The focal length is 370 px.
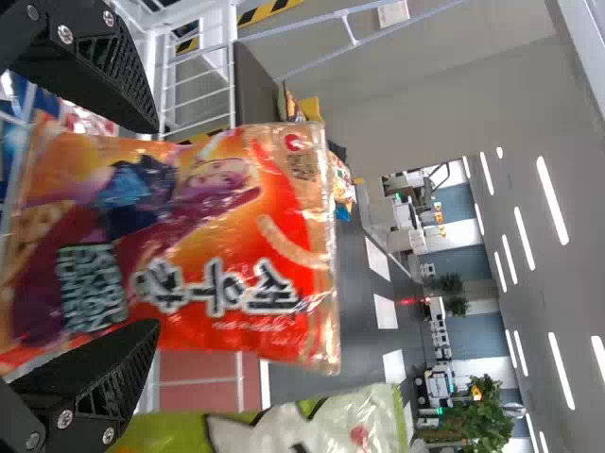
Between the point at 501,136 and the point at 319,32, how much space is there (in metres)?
0.98

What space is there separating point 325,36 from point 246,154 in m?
1.57

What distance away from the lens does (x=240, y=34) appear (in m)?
1.84

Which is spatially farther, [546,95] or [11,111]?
[546,95]

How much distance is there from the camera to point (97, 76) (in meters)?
0.12

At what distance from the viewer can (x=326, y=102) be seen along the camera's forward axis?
1.54 meters

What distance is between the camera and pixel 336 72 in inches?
60.43

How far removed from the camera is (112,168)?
21.7 centimetres

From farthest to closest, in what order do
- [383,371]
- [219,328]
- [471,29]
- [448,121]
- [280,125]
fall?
1. [383,371]
2. [448,121]
3. [471,29]
4. [280,125]
5. [219,328]

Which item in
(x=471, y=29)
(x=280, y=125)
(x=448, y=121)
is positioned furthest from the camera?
(x=448, y=121)

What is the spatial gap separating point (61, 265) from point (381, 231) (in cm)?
673.0

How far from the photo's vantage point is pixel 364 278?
18.109ft

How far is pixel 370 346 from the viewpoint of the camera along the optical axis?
4979 millimetres

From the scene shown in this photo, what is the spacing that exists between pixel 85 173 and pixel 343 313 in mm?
4207

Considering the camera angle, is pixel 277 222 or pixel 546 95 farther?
pixel 546 95

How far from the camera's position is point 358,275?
5.21 m

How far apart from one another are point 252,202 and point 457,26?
148.1 cm

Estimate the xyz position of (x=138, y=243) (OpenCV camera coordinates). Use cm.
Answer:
(-9.0, 1.1, 19.9)

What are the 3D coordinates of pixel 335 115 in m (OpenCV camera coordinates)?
(0.122, -0.469, 1.600)

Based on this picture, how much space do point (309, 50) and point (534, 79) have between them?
91.6cm

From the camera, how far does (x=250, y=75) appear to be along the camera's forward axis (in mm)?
1103

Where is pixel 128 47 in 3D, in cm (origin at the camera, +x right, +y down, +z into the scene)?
(-6.2, -6.1, 12.8)

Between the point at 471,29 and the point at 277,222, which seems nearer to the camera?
the point at 277,222
